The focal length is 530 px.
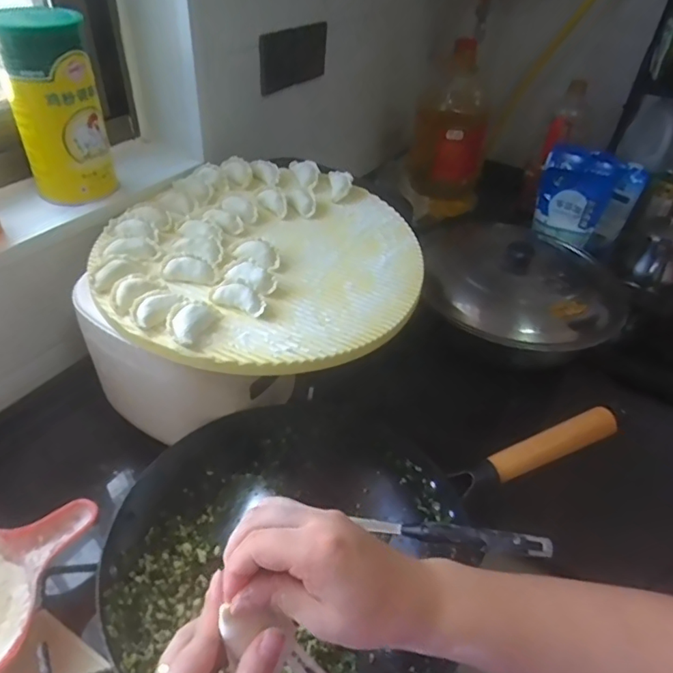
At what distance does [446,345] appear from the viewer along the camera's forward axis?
77.8cm

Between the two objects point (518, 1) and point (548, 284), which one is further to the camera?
point (518, 1)

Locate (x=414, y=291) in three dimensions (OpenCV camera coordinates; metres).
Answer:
(0.092, -0.053, 0.622)

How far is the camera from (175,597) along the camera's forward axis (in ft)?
1.653

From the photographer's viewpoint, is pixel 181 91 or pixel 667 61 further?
pixel 667 61

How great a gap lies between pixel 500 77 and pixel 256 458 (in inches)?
41.21

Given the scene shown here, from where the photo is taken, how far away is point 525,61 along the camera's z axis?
45.28 inches

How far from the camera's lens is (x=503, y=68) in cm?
119.1

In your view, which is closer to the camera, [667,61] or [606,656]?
[606,656]

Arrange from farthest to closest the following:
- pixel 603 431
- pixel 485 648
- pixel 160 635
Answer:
pixel 603 431 → pixel 160 635 → pixel 485 648

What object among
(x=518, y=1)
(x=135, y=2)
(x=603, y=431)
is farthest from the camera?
(x=518, y=1)

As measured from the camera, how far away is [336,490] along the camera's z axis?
2.072ft

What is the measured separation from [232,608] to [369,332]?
33.5 centimetres

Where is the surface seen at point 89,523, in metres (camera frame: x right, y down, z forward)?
(-0.252, 0.191, 0.536)

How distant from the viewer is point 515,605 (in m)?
0.292

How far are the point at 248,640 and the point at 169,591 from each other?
0.266 m

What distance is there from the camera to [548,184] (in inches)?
38.21

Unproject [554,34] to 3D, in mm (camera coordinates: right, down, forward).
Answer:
(444, -615, 1073)

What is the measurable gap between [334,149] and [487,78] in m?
0.388

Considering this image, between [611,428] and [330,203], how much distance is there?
1.467ft

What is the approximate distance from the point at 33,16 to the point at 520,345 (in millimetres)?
698

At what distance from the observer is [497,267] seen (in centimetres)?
80.0

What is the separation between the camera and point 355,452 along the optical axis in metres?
0.623
